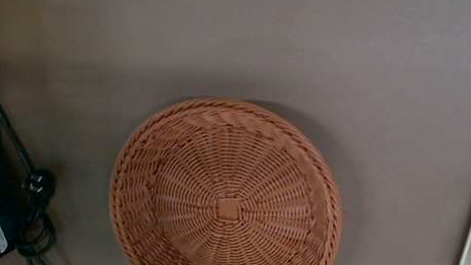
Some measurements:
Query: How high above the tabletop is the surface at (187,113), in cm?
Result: around 5.4 centimeters
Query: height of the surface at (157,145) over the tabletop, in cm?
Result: around 3.0 centimeters
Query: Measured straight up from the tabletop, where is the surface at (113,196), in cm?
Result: around 5.7 centimeters
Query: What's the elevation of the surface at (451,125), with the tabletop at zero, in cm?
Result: around 0.0 centimeters
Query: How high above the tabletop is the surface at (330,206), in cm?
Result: around 5.4 centimeters
